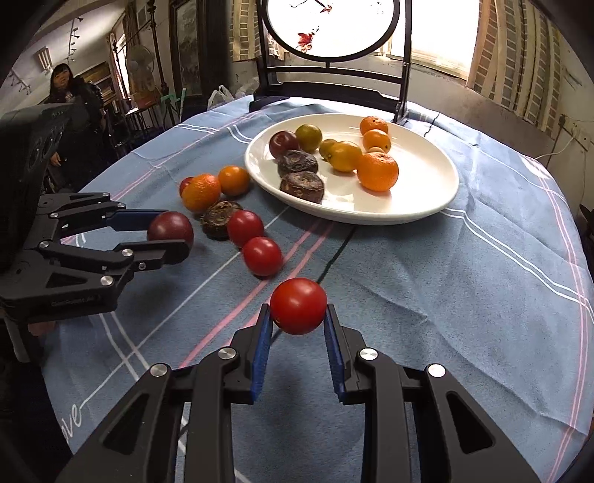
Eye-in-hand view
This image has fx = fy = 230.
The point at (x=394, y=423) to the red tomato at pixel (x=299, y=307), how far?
Straight line: 0.069 m.
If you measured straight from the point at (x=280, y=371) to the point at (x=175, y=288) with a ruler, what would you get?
They're about 0.108 m apart.
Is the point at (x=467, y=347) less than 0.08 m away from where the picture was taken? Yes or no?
no
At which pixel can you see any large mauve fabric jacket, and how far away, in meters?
I can't see the large mauve fabric jacket here.
